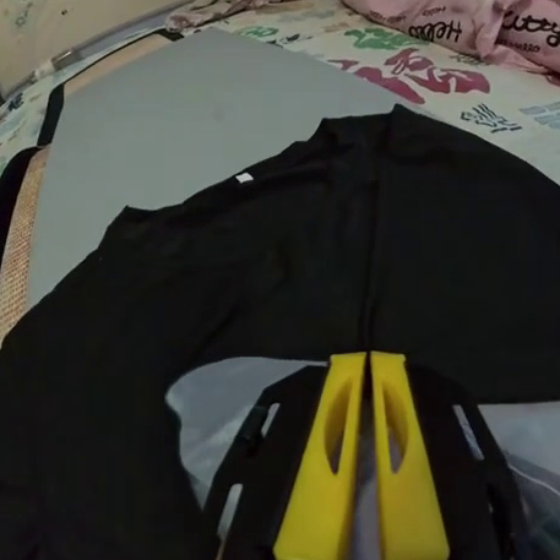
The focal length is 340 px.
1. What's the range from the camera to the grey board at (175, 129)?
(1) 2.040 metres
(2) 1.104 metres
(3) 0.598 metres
(3)
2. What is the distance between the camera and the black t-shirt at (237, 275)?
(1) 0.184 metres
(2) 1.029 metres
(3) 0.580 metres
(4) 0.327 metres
(4)
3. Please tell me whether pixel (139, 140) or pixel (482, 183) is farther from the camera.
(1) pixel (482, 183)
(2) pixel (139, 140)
(2)
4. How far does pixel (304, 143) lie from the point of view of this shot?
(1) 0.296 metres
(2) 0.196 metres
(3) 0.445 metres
(3)
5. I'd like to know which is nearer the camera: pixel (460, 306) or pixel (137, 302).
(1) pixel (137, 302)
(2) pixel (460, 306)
(2)
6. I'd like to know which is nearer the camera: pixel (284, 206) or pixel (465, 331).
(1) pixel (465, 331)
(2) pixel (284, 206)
(1)
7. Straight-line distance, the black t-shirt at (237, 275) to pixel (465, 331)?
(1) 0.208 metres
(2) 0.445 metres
(1)
